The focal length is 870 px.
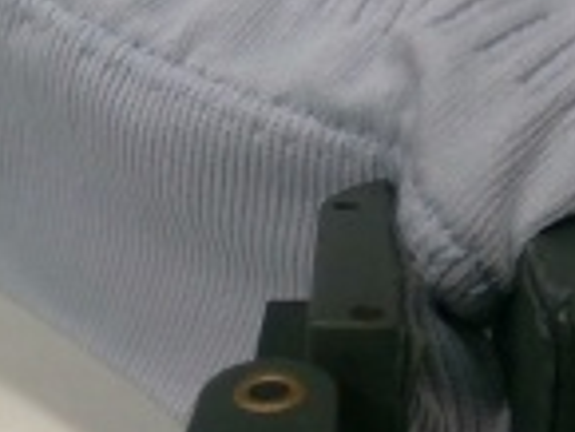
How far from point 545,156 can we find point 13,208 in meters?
0.099

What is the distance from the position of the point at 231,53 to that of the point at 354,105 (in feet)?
0.077

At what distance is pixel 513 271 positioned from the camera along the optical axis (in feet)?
0.308

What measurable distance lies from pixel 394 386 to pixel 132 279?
0.255 ft

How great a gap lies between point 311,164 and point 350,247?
26 mm

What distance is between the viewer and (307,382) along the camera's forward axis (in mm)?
71

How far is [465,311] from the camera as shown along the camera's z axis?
9.8 cm

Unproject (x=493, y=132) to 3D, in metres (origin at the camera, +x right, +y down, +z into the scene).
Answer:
(0.025, -0.010, 0.101)

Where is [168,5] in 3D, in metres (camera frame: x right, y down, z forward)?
(-0.018, -0.033, 0.136)

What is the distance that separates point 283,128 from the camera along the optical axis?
0.370ft

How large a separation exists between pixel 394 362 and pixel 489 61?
54 millimetres

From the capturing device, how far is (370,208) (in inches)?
3.88

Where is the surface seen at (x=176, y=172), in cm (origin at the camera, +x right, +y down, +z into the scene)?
(-1.6, -0.6, 12.6)

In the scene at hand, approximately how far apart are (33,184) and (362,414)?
9.4cm

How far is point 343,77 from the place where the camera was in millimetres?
117

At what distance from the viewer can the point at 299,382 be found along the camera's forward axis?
72 millimetres

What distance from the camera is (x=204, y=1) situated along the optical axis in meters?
0.136

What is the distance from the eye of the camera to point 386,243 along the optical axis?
90 millimetres
